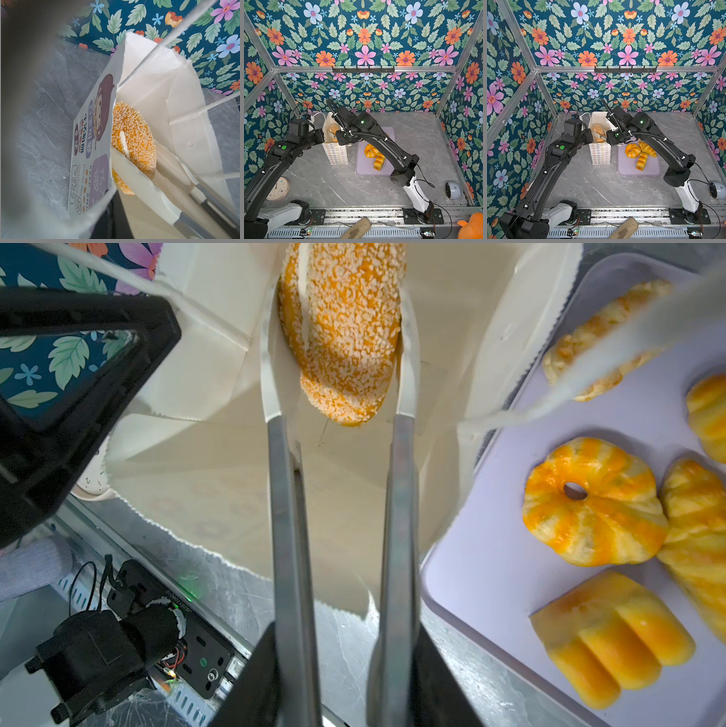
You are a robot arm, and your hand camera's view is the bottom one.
From fingertips to the seeded oval roll @ (347, 296), what's the distance? Tell me briefly.
11.9 cm in a straight line.
